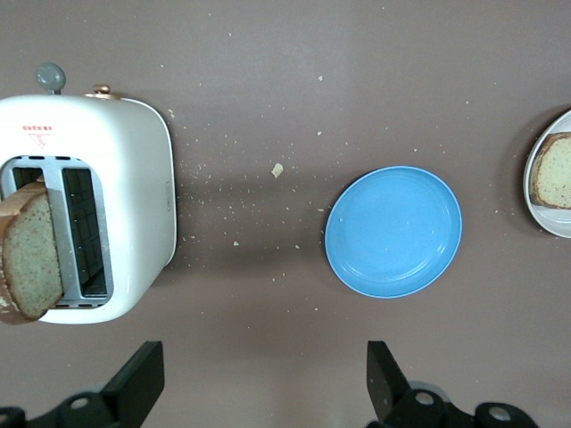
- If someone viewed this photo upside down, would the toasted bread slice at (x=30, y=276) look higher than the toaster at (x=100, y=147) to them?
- Yes
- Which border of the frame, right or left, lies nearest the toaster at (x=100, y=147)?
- Left
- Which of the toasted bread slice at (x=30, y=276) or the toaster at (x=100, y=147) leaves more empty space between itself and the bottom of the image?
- The toaster
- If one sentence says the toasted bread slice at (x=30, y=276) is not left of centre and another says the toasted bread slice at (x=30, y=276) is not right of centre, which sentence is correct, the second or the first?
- The second
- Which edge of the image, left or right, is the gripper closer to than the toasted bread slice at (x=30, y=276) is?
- Right
